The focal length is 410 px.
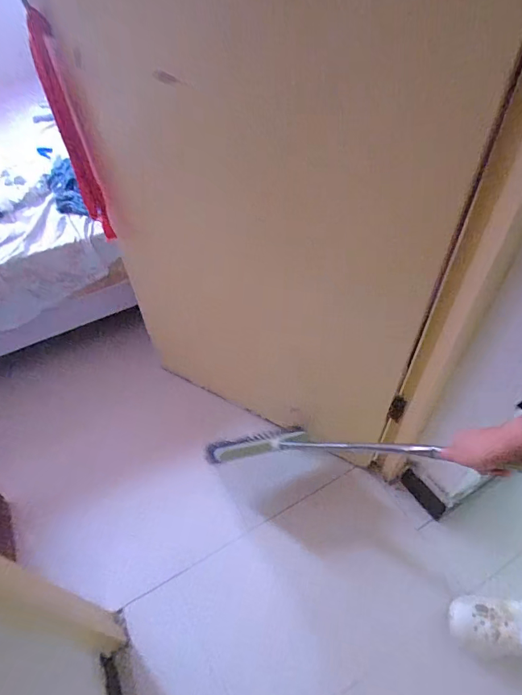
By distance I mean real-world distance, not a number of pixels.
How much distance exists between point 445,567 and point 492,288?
74.4 cm

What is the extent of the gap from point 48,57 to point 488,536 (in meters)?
1.422

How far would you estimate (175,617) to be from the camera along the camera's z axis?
101.6 centimetres

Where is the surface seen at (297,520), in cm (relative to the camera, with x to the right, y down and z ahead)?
(10.0, 47.6, 113.4)

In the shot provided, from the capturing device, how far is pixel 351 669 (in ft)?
3.103

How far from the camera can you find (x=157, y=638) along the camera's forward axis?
0.981 metres

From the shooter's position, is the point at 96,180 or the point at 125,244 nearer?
the point at 96,180

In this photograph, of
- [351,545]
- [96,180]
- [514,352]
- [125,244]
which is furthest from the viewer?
[351,545]

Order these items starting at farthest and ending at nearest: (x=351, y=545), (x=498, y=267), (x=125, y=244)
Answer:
1. (x=351, y=545)
2. (x=125, y=244)
3. (x=498, y=267)

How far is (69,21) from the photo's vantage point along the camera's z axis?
2.161 ft

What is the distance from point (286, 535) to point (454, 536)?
0.436 metres

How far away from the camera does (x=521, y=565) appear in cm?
100.0

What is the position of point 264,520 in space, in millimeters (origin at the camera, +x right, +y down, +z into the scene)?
(9, 479, 1137)

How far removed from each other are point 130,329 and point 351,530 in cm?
98.5

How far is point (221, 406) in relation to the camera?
1.382 meters

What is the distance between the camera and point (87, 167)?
34.44 inches

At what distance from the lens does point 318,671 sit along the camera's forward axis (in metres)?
0.949

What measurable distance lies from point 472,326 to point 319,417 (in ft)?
1.323

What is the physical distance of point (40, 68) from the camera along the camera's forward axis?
74.1cm

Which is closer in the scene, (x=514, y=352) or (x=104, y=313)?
(x=514, y=352)

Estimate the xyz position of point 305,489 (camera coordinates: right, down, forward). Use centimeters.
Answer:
(12.7, 40.2, 116.9)

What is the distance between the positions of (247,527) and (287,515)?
0.380 ft

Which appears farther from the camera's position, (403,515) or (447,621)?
(403,515)
